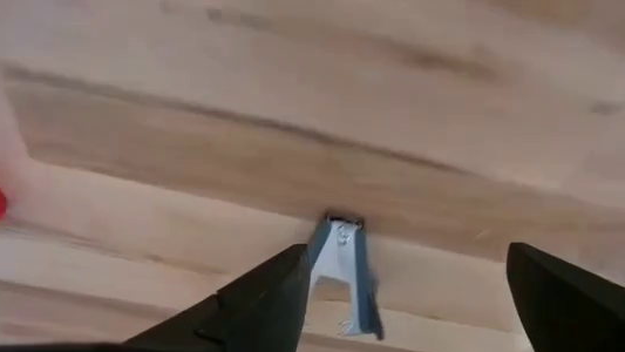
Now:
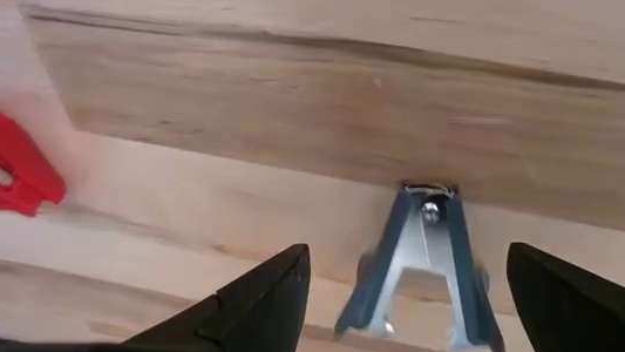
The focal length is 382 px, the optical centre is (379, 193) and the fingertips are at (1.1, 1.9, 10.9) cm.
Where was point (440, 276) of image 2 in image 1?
[346, 283]
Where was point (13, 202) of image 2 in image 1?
out of view
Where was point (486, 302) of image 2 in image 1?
[374, 301]
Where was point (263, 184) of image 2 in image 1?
[202, 211]
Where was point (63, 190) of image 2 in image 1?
[6, 206]
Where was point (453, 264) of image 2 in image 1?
[355, 274]
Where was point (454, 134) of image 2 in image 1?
[361, 188]
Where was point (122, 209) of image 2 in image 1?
[66, 225]
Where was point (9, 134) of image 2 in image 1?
out of view
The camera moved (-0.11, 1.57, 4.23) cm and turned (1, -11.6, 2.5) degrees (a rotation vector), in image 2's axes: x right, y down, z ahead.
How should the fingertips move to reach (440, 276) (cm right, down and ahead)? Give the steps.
In image 1: (346, 283)
Lens distortion: small
Without the rotation = (346, 283) rotated by (-1, 11.6, -2.5) degrees = (428, 290)
Parallax in y = 290 − 276 = 14 px
Pixels from centre = 290 − 193 = 97 px
Depth = (focal length × move down − pixels from centre × move ahead) / parallax = (382 × 1.57 − 97 × 4.23) / 14 = (599.74 − 410.31) / 14 = 189.43 / 14 = 13.5 cm
Right of the camera = (x − centre x) × depth / focal length = (440 − 379) × 13.5 / 382 = 2.2 cm
Down from the camera = (y − centre y) × depth / focal length = (276 − 193) × 13.5 / 382 = 2.9 cm
From the fingertips = (right, down, depth) − fingertips = (2.2, 2.9, 13.5) − (1.1, 1.9, 10.9) = (1.1, 1.0, 2.6) cm
Would the fingertips close on that exact spot? no
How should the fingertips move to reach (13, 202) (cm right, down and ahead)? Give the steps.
In image 1: out of view, so can't triangulate
Depth by eye ≈ 12.6 cm
Right of the camera = (x − centre x) × depth / focal length = (13 − 379) × 12.6 / 382 = -12.1 cm
Down from the camera = (y − centre y) × depth / focal length = (202 − 193) × 12.6 / 382 = 0.3 cm
From the fingertips = (right, down, depth) − fingertips = (-12.1, 0.3, 12.6) − (1.1, 1.9, 10.9) = (-13.2, -1.6, 1.7) cm
Would the fingertips close on that exact spot? no
